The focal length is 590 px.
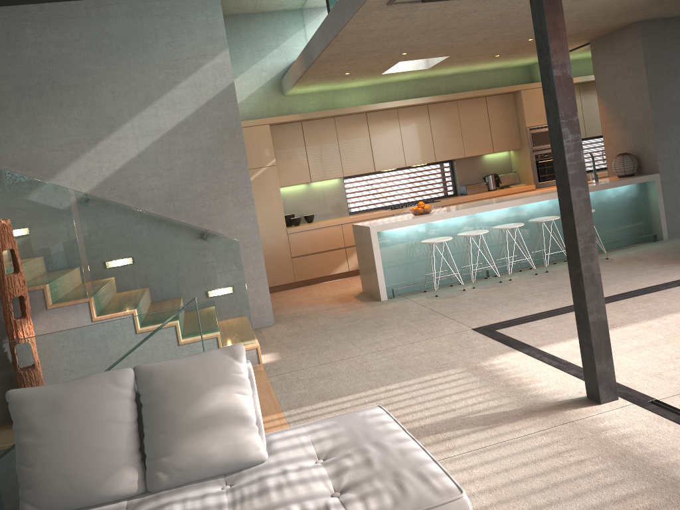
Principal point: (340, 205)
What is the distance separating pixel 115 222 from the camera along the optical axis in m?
4.99

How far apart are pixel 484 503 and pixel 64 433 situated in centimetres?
178

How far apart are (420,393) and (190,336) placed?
1680 mm

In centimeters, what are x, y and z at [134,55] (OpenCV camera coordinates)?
(-220, -161, 628)

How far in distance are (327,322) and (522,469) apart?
3.69 meters

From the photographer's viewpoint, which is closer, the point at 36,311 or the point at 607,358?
the point at 607,358

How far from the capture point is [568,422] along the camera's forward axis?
3195 mm

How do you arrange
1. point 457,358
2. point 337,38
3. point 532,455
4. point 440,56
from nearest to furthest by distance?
point 532,455 → point 457,358 → point 337,38 → point 440,56

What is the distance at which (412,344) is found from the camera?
505 cm

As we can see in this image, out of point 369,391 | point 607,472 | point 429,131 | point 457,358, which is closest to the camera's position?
point 607,472

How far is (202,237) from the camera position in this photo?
5166 mm

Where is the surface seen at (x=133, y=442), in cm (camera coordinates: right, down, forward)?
(-83, 96, 237)

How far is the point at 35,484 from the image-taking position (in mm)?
2229

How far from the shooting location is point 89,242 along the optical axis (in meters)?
4.94

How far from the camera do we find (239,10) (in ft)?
29.6

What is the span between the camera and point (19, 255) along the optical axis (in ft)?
15.3

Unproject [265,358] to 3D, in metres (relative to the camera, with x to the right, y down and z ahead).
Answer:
(-0.68, 1.39, 5.36)

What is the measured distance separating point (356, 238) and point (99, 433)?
17.7 ft

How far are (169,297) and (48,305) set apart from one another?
3.13 feet

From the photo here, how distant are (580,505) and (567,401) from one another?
3.50ft

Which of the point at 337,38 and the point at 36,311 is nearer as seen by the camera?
the point at 36,311

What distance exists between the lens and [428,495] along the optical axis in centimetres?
198

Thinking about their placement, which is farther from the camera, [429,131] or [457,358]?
[429,131]
